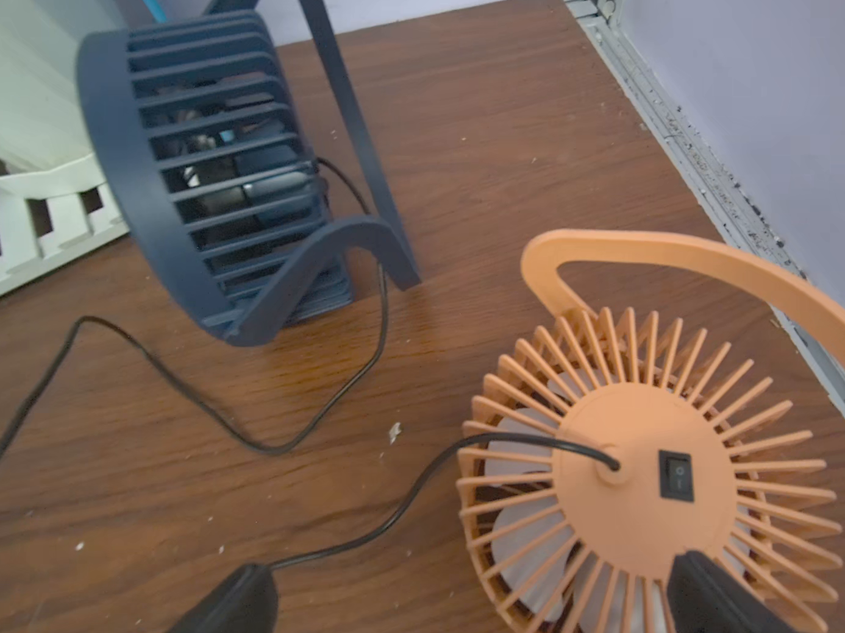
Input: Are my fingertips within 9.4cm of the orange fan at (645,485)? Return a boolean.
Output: true
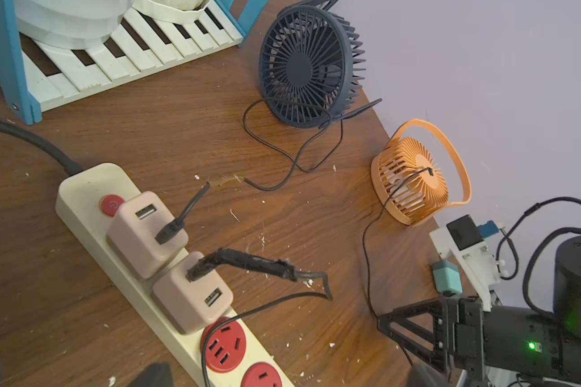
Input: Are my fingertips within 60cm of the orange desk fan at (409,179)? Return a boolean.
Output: true
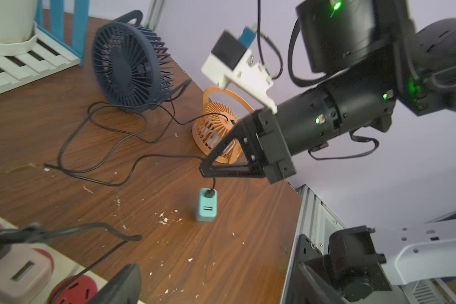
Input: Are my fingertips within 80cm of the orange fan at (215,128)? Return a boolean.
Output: true
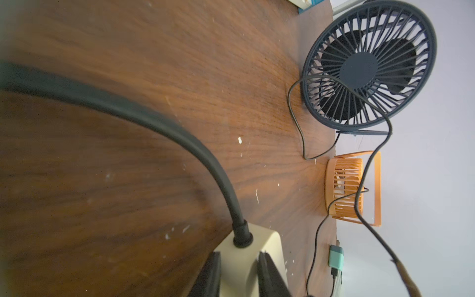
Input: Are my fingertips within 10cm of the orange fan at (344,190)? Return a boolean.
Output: false
